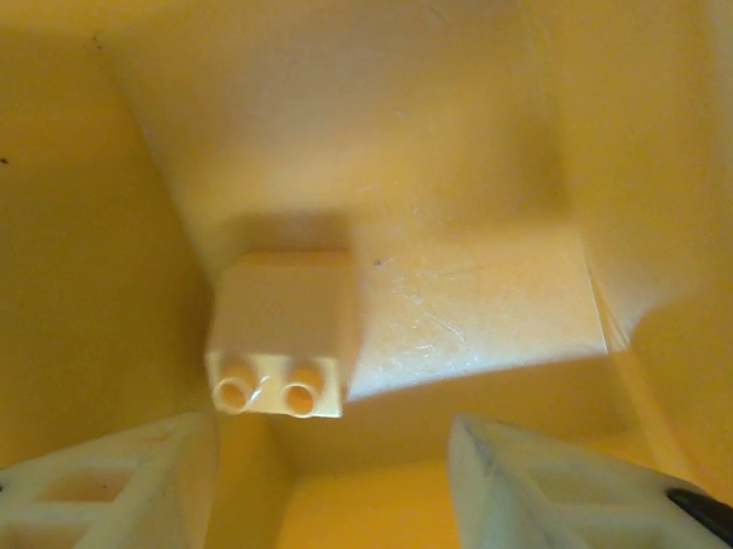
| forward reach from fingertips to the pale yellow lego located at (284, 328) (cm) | 2.5 |
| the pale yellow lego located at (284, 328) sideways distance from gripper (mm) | left 12 |
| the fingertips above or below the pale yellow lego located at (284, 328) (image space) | below |
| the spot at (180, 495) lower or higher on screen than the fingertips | lower |
